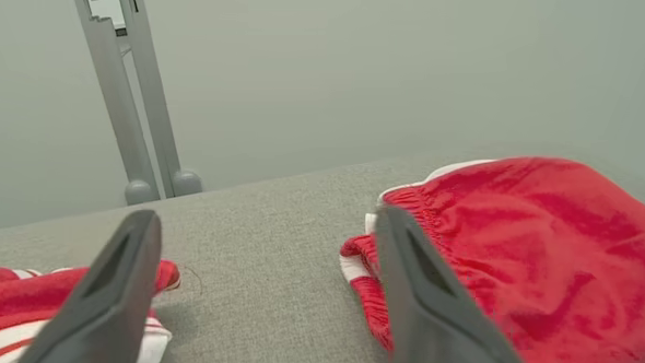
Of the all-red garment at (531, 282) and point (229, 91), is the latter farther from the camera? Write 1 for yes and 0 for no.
1
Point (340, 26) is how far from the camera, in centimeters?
71.1 cm
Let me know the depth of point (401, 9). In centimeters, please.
71.4 cm
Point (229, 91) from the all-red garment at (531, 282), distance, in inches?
21.3 in
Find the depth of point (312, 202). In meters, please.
0.420 m
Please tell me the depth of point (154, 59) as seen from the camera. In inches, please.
26.9 in
